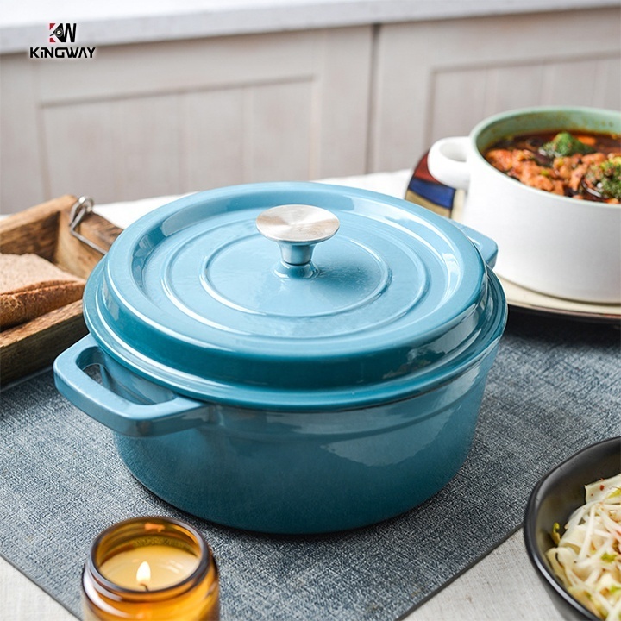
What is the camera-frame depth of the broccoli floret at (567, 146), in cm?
125.8
